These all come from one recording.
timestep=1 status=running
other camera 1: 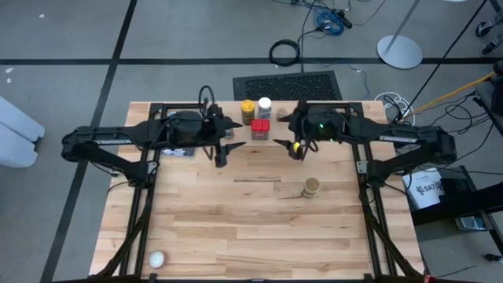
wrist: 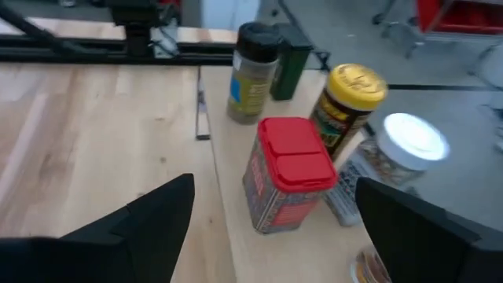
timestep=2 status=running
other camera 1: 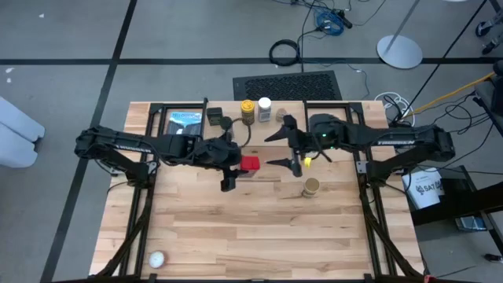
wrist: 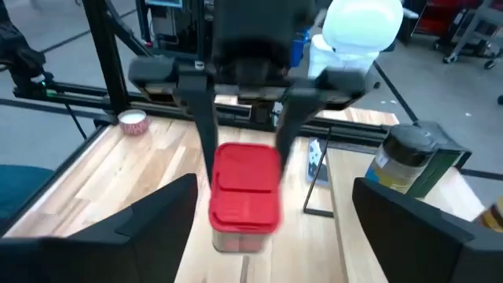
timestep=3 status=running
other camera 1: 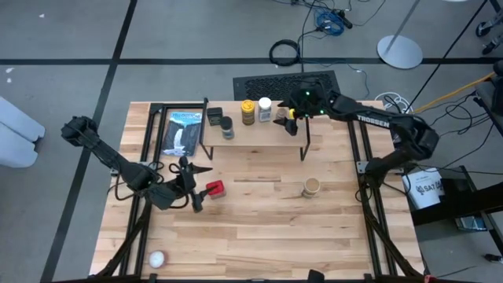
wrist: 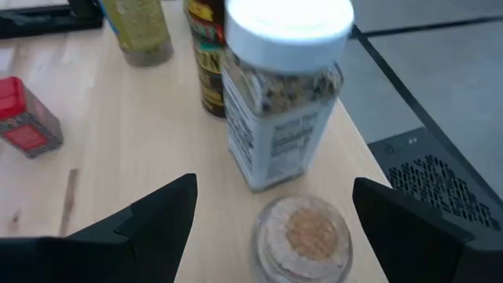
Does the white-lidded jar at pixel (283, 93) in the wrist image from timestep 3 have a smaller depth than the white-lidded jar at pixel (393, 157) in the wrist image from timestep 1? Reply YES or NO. YES
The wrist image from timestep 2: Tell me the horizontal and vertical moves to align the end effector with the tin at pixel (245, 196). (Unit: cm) left: 1.6 cm and down: 3.9 cm
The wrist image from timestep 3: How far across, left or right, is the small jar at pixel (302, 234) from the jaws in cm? right: 0.7 cm
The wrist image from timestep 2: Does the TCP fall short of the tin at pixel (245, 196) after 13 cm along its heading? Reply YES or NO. NO
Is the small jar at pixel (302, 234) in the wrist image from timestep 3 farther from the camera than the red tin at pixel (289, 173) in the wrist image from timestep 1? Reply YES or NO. NO
